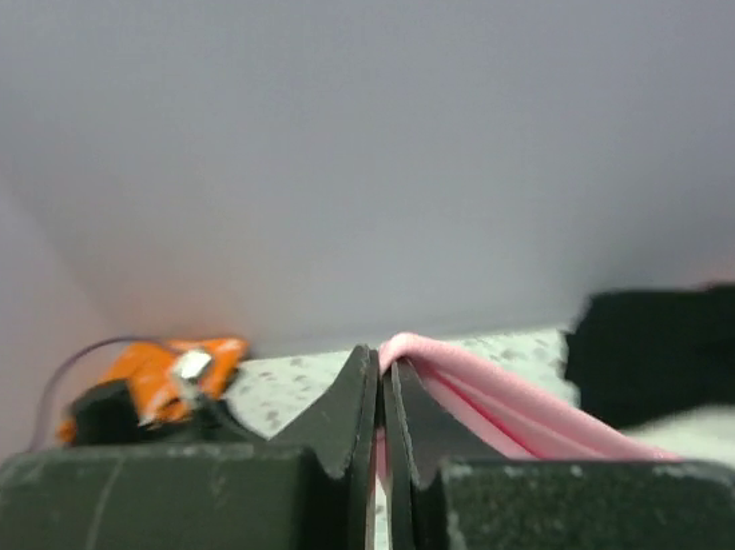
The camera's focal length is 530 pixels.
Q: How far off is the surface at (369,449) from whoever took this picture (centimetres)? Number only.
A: 7.5
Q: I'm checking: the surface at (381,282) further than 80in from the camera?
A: no
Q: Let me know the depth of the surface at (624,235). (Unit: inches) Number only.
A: 27.3
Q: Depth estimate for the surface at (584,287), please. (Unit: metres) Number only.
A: 0.763
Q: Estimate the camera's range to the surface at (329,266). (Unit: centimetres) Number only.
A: 87.0
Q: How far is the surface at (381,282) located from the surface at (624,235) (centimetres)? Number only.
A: 36.9
